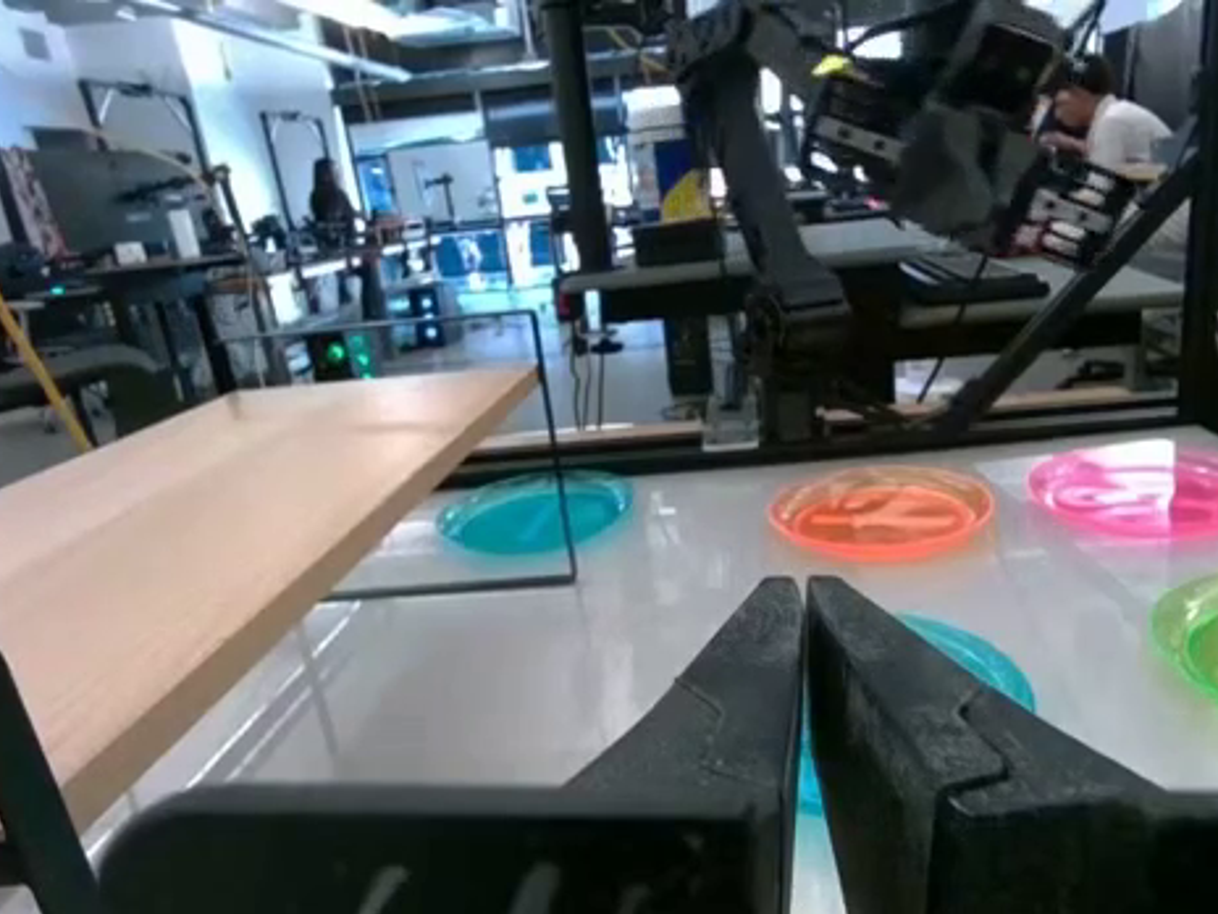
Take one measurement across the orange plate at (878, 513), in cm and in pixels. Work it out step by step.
Real span ≈ 15.3 cm
Edge pixels: (770, 514), (990, 514)
Apparent span = 990 - 770 = 220 px
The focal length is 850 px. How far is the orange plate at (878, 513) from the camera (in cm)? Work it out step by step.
Distance from the camera = focal length × real span / apparent span = 850 × 15.3 / 220 = 59.1 cm
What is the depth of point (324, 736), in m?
0.42
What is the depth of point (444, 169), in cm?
417.5
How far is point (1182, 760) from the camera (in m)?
0.35
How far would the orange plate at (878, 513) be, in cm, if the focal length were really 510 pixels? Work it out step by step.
Distance from the camera = focal length × real span / apparent span = 510 × 15.3 / 220 = 35.5 cm
